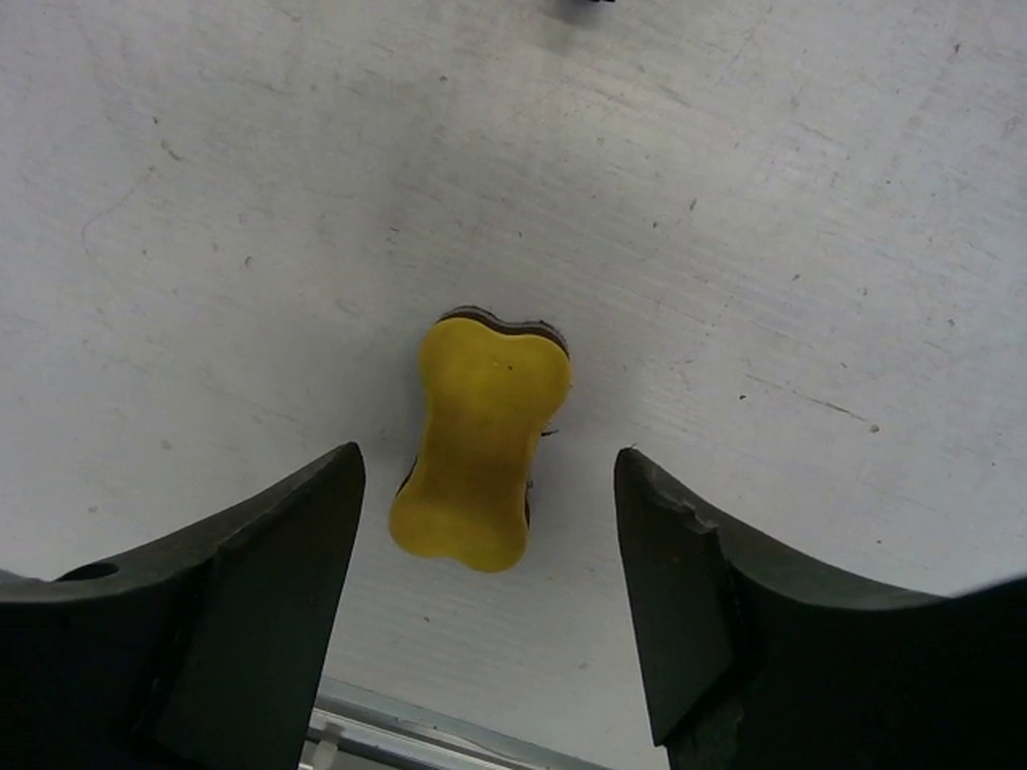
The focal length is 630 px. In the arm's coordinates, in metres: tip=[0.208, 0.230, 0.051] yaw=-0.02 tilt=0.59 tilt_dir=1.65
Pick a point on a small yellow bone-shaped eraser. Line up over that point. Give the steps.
Small yellow bone-shaped eraser: pixel (493, 376)
Spot straight below the gripper: (495, 433)
Error right in the image ≈ -0.001 m
Error up in the image ≈ 0.016 m
Image right, in the arm's axes = (cos(yaw), sin(yaw)) = (cos(-0.02), sin(-0.02)) = (1.000, -0.020)
Image up, in the arm's axes = (-sin(yaw), cos(yaw)) = (0.020, 1.000)
Move = error right × image right + error up × image up = -0.001 × (1.000, -0.020) + 0.016 × (0.020, 1.000) = (-0.001, 0.016) m
New position = tip + move = (0.208, 0.230) + (-0.001, 0.016) = (0.207, 0.246) m
Distance to move = √((-0.001)² + 0.016²) = 0.016 m
Lined up already (within 0.02 m)? 0.016 < 0.02, so yes
